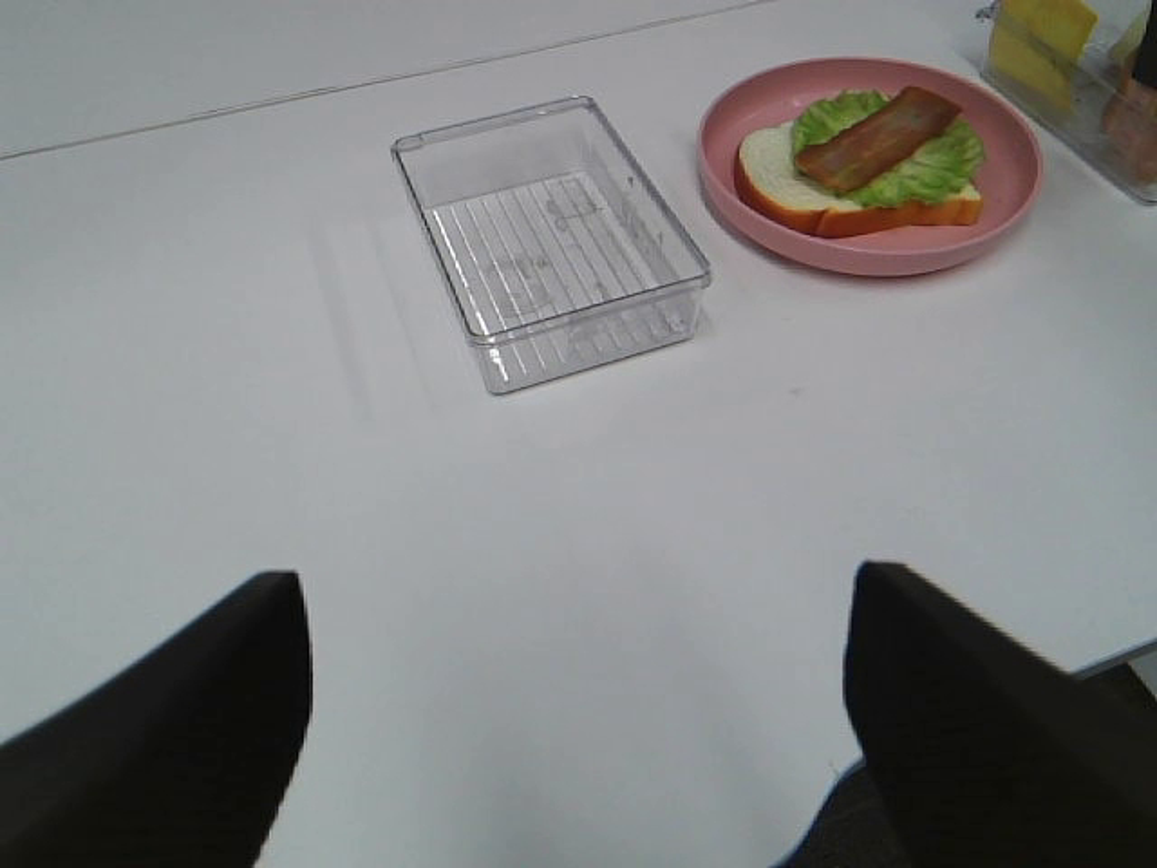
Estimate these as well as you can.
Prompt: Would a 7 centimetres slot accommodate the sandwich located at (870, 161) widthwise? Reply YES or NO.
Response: NO

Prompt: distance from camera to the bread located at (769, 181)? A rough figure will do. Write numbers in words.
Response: fifty-five centimetres

